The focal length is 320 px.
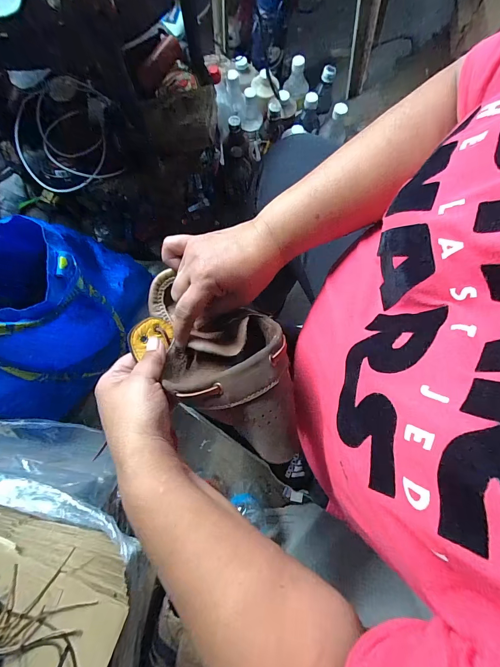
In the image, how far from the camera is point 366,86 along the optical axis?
982 mm

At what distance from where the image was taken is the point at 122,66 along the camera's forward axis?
0.402 m

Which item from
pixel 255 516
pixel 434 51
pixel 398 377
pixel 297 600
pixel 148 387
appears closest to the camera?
pixel 398 377

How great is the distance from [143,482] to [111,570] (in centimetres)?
15.6

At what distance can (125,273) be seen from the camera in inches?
25.82

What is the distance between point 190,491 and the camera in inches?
8.87

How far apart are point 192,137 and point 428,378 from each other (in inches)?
22.92

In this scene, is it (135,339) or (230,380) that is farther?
(135,339)

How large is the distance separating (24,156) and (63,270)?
311 mm

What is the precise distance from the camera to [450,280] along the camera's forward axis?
0.173 m

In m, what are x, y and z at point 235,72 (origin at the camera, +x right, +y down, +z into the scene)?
(-0.038, -0.659, 0.791)

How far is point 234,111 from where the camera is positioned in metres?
0.814

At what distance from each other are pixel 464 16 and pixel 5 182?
51.70 inches

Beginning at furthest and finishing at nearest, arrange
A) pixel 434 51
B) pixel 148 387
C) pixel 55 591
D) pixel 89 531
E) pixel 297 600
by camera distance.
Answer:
1. pixel 434 51
2. pixel 89 531
3. pixel 55 591
4. pixel 148 387
5. pixel 297 600

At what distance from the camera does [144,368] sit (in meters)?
0.268

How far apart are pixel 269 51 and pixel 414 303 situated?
911mm

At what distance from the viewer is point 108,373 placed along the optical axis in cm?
27.7

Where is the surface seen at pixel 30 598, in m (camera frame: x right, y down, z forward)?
(-0.192, 0.231, 0.276)

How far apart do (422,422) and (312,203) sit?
210 mm

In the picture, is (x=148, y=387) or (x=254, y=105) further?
(x=254, y=105)

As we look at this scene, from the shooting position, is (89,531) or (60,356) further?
(60,356)

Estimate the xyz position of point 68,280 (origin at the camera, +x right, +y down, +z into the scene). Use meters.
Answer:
(-0.241, -0.070, 0.415)

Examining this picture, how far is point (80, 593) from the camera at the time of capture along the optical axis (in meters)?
0.277
